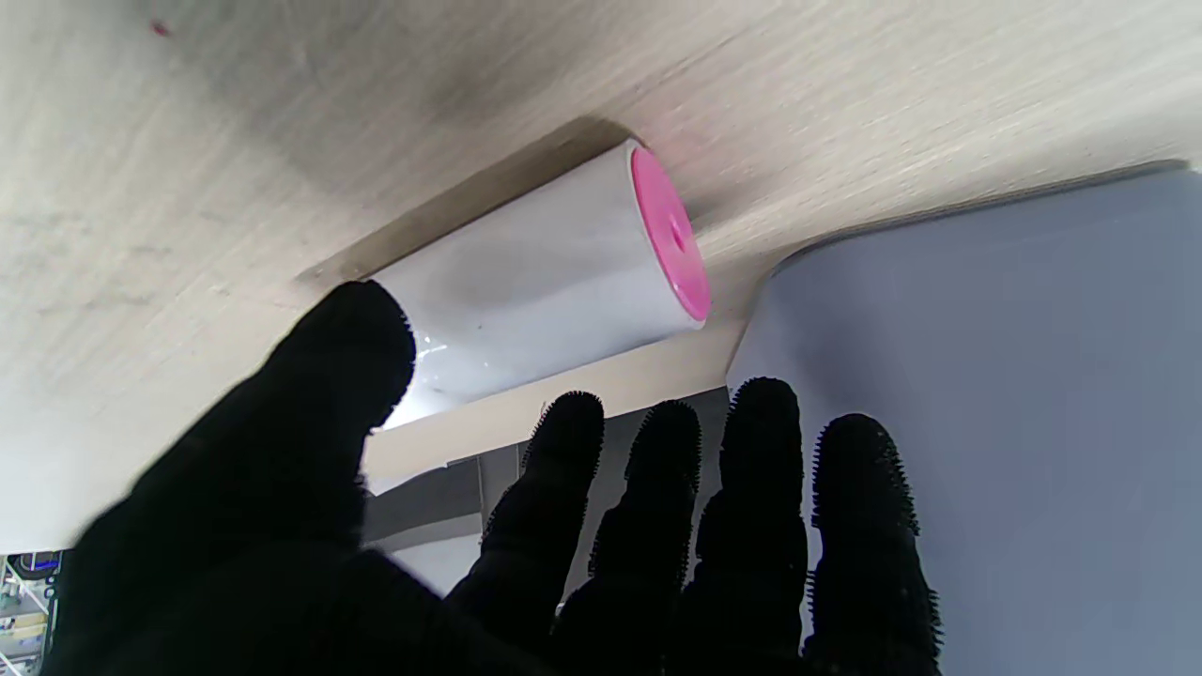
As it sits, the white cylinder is 4 cm tall.
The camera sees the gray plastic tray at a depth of 15 cm.
